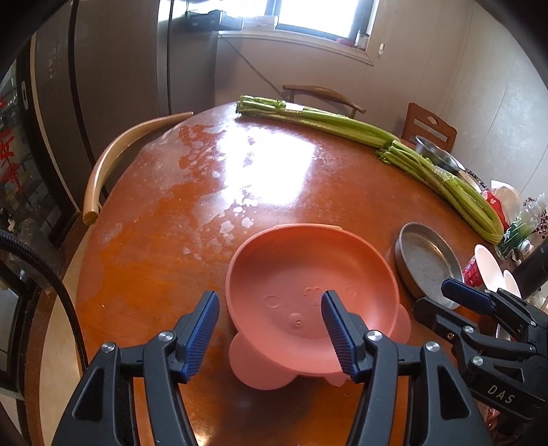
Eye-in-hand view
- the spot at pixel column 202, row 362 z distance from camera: 14.0 centimetres
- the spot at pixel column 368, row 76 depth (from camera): 88.0 centimetres
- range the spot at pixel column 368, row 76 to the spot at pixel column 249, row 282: 137.4 centimetres
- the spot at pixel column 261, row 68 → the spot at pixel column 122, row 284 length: 128.9 centimetres
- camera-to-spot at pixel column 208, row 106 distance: 101.7 centimetres
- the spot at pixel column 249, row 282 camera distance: 17.1 centimetres
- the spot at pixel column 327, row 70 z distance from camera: 89.6 centimetres
